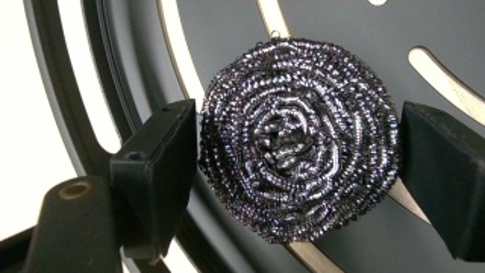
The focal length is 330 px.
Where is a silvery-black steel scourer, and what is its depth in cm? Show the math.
Location: (297, 138)
Edges: (242, 54), (352, 219)
Size in the image = √((352 − 242)² + (219 − 54)²) = 198 px
Physical size ≈ 4.9 cm
Distance from the camera = focal length × physical size ÷ size in the image = 330 × 4.9 ÷ 198 = 8.2 cm
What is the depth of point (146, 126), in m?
0.081
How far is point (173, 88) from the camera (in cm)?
13.5
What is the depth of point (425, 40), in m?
0.124
